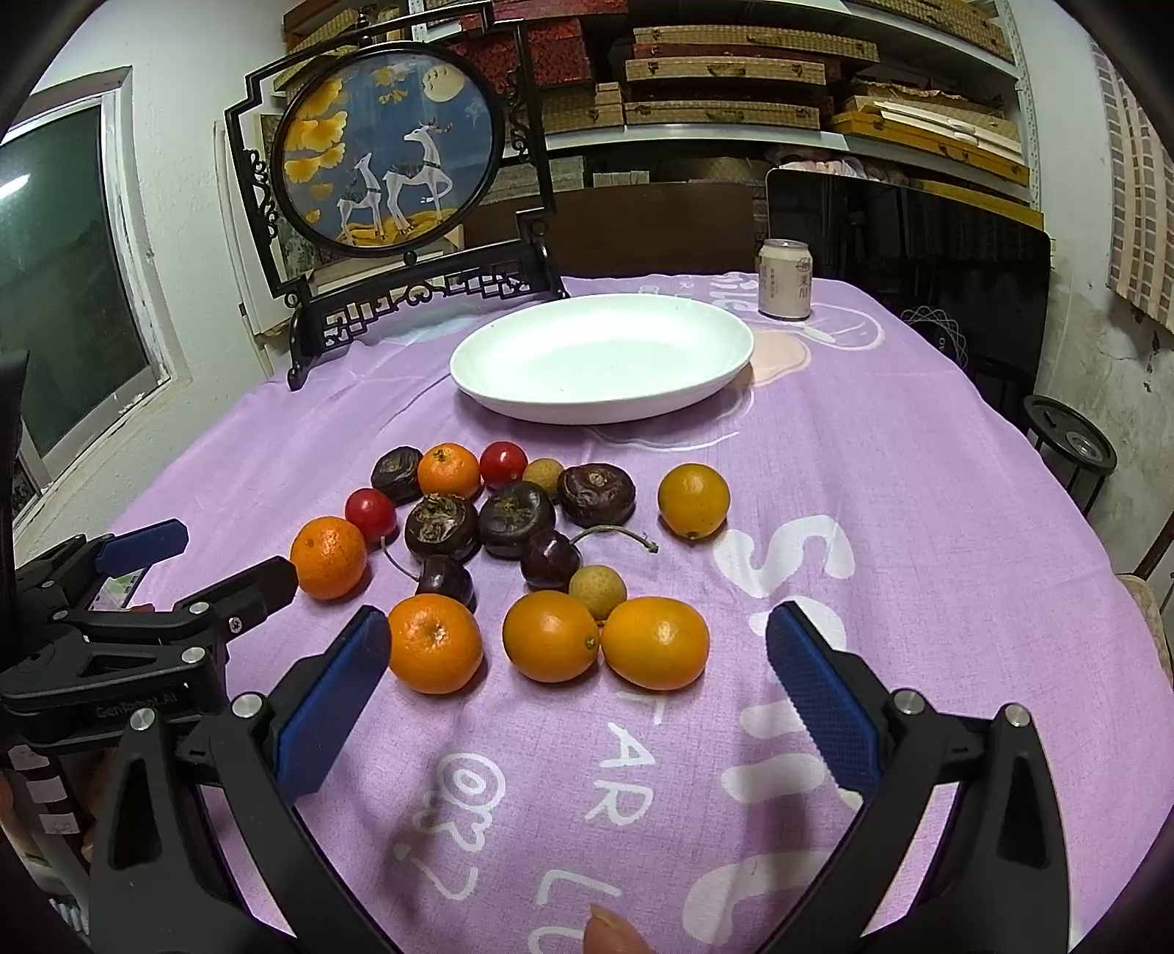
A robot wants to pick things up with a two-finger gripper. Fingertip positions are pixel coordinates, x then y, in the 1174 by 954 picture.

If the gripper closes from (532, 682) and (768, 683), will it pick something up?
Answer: No

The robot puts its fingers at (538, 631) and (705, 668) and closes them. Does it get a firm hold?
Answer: No

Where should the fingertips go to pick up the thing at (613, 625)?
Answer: [[499, 647], [721, 649]]

